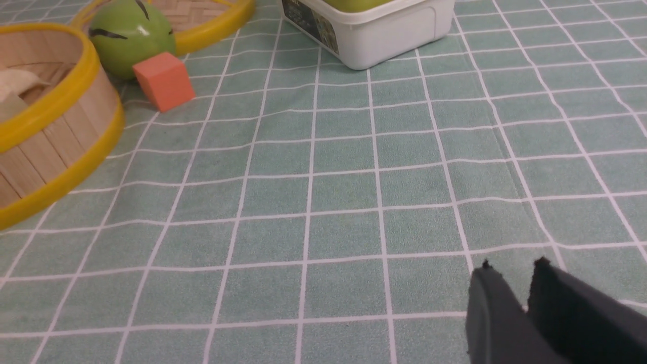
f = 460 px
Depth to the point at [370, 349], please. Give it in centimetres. Roughly 23.6 cm
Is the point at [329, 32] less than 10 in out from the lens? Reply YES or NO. NO
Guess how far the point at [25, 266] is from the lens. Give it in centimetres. Roughly 30.5 cm
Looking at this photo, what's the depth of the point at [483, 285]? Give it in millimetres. Roughly 99 mm
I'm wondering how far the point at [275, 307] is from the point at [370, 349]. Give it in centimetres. Roughly 5.9 cm
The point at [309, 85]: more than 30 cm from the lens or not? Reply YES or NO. YES
